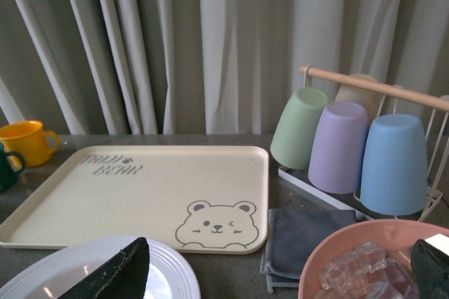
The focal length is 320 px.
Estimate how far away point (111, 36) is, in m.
0.577
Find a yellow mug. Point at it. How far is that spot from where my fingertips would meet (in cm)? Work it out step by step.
Where the fingertips would meet: pixel (279, 248), depth ≈ 10.0 cm
Yellow mug: pixel (25, 137), depth ≈ 57.0 cm
Forward = object depth − fingertip depth = 57.0 − 10.0 = 47.0 cm
Right of the fingertips ≈ -42.4 cm
Down from the fingertips ≈ -9.5 cm
Distance = √(forward² + right² + down²) = √(47.0² + (-42.4)² + (-9.5)²) = 64.0 cm
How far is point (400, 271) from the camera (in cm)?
30.3
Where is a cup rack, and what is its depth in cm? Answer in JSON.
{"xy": [446, 103], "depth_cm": 36.7}
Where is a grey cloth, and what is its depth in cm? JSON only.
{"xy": [297, 231], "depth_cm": 42.3}
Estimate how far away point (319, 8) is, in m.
0.522
